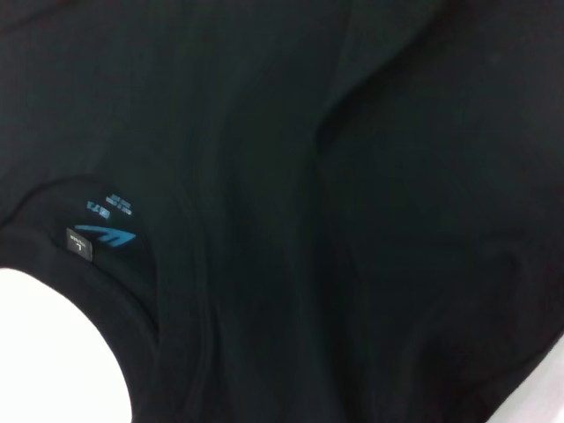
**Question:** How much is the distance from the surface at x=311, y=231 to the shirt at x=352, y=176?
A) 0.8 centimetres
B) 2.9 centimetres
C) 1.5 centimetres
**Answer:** B) 2.9 centimetres

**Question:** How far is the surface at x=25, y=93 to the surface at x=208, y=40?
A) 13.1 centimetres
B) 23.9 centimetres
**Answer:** A) 13.1 centimetres

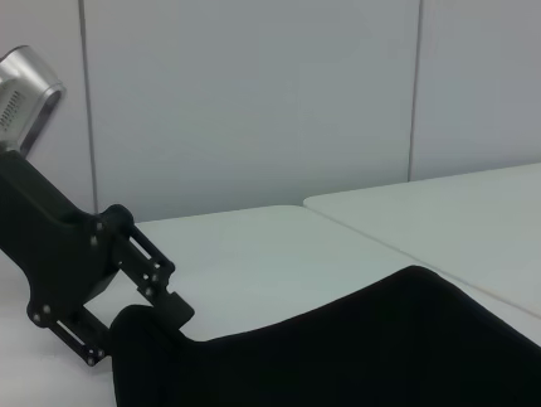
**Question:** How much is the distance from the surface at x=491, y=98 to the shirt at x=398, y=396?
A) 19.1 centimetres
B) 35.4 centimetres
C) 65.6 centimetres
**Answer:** C) 65.6 centimetres

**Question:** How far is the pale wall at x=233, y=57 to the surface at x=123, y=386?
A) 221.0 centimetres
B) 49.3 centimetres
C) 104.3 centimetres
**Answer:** B) 49.3 centimetres

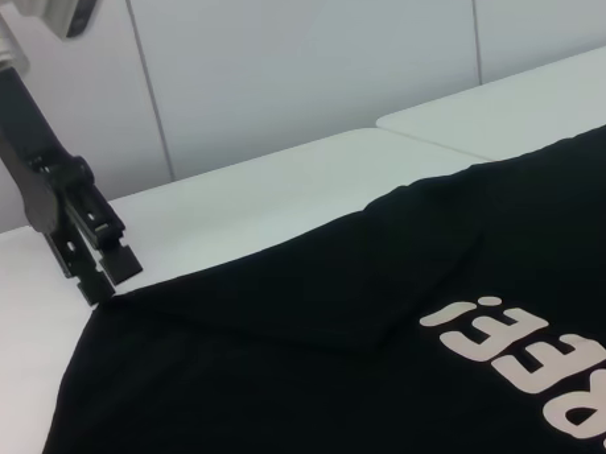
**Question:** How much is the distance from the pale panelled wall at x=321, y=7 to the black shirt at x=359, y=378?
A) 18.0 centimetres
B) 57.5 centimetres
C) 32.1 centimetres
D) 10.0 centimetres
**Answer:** B) 57.5 centimetres

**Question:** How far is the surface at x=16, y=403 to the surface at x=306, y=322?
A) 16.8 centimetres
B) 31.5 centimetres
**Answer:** A) 16.8 centimetres

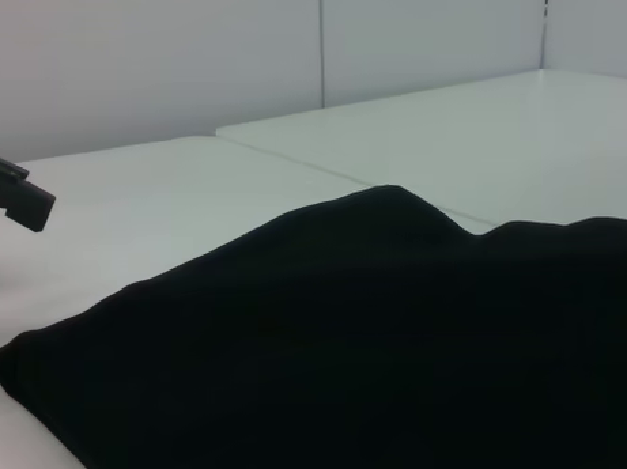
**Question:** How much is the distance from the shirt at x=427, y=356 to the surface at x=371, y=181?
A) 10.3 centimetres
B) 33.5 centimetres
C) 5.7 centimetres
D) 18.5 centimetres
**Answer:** B) 33.5 centimetres

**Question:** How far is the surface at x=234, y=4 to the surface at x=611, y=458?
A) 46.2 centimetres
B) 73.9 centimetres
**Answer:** B) 73.9 centimetres

